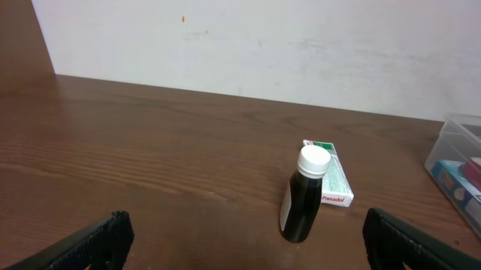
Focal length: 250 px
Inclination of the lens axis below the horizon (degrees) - 32 degrees
